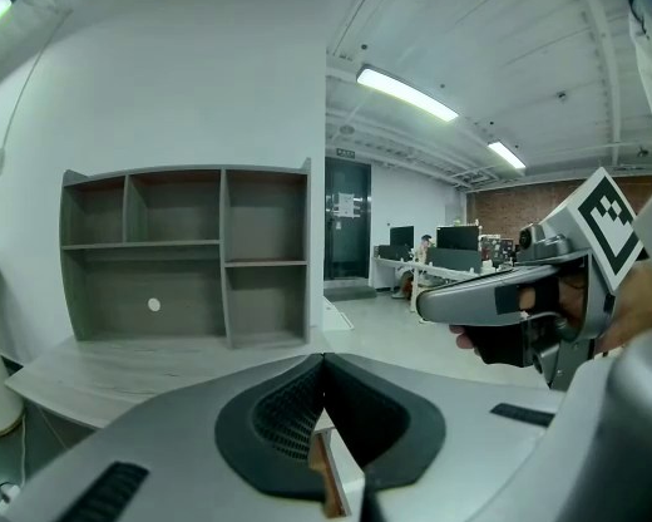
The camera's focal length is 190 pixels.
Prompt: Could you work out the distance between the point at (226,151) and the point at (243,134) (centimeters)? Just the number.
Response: 8.9

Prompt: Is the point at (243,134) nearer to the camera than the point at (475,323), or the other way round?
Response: point at (475,323)

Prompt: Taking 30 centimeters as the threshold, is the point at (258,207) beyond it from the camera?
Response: Yep.

